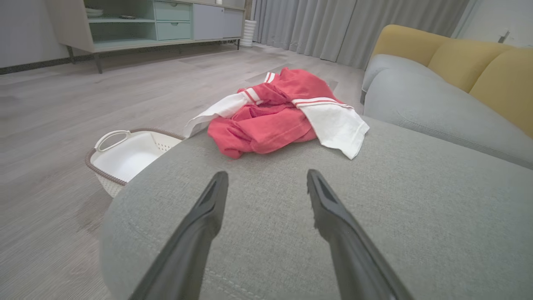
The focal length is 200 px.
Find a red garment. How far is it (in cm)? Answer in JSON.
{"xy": [269, 125], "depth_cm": 27.7}
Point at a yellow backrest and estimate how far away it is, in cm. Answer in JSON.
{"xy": [463, 56], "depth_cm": 151.9}
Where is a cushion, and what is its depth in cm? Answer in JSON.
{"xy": [413, 101], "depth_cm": 74.9}
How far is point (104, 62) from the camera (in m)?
1.637
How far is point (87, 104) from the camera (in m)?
1.056
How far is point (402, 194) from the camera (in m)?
0.255
